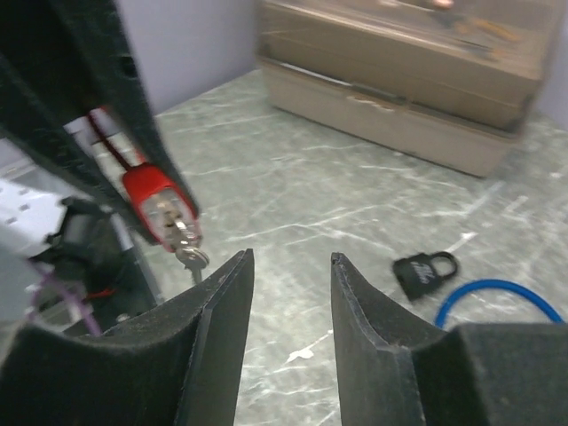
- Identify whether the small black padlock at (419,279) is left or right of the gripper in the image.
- Right, that's it.
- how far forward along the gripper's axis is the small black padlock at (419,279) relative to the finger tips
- That'd be 7.1 inches.
